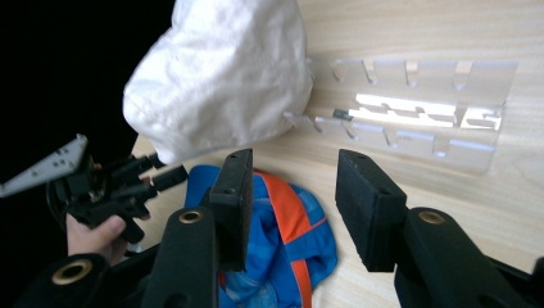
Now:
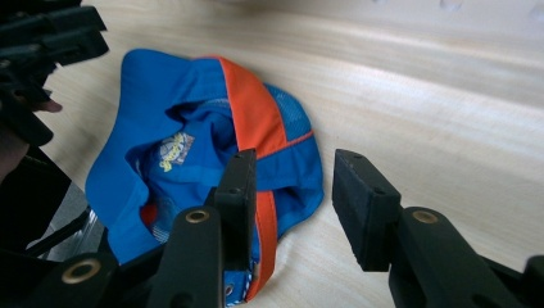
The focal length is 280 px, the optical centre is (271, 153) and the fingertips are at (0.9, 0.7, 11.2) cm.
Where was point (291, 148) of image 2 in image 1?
[313, 230]
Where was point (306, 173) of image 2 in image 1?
[324, 246]
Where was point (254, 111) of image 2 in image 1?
[287, 207]
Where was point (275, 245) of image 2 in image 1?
[310, 295]
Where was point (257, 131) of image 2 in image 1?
[291, 221]
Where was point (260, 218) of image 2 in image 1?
[299, 278]
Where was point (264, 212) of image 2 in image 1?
[301, 274]
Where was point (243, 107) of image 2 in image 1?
[280, 206]
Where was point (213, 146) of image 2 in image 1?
[263, 231]
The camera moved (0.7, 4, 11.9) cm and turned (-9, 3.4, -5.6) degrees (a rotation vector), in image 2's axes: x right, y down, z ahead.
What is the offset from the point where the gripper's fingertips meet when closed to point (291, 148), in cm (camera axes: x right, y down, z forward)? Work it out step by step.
Same point in image 1: (313, 230)
Lens distortion: small
Corrected for the turn = (313, 230) rotated by (9, -3.4, 5.6) degrees = (290, 187)
Shift in y = 187 − 148 = 39 px
Pixels from centre = 187 − 153 = 34 px
Depth = (focal length × move down − pixels from centre × move ahead) ÷ shift = (280 × 4 − 34 × 11.9) ÷ 39 = (1120 − 404.6) ÷ 39 = 715.4 ÷ 39 = 18.3 cm
Right of the camera = (x − centre x) × depth ÷ focal length = (291 − 271) × 18.3 ÷ 280 = 1.3 cm
Down from the camera = (y − centre y) × depth ÷ focal length = (148 − 153) × 18.3 ÷ 280 = -0.3 cm
From the fingertips = (right, down, depth) − fingertips = (1.3, -0.3, 18.3) − (0.9, 0.7, 11.2) = (0.4, -1.0, 7.1) cm
Between the fingers? no
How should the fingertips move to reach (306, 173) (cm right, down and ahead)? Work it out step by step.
Same point in image 1: (324, 246)
Lens distortion: small
Corrected for the turn = (324, 246) rotated by (9, -3.4, 5.6) degrees = (298, 202)
Shift in y = 202 − 173 = 29 px
Pixels from centre = 202 − 153 = 49 px
Depth = (focal length × move down − pixels from centre × move ahead) ÷ shift = (280 × 4 − 49 × 11.9) ÷ 29 = (1120 − 583.1) ÷ 29 = 536.9 ÷ 29 = 18.5 cm
Right of the camera = (x − centre x) × depth ÷ focal length = (306 − 271) × 18.5 ÷ 280 = 2.3 cm
Down from the camera = (y − centre y) × depth ÷ focal length = (173 − 153) × 18.5 ÷ 280 = 1.3 cm
From the fingertips = (right, down, depth) − fingertips = (2.3, 1.3, 18.5) − (0.9, 0.7, 11.2) = (1.4, 0.6, 7.3) cm
Between the fingers? no
